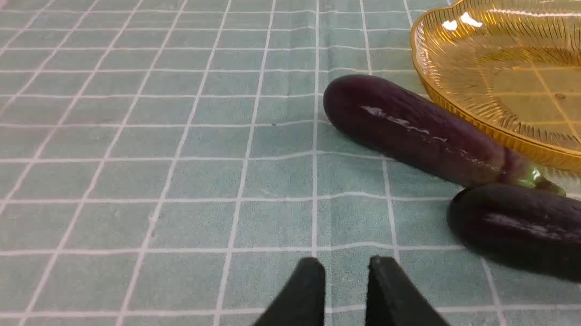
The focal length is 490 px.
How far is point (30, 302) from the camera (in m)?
0.247
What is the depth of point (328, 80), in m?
0.410
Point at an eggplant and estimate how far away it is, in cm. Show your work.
Position in the image: (389, 119)
Opposite edges: (430, 174), (456, 116)
Apparent size = √((456 - 430)² + (174 - 116)²) = 64 px
Actual size ≈ 4.0 cm
Depth = focal length × actual size / apparent size = 490 × 4.0 / 64 = 30.6 cm
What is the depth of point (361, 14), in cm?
50.9
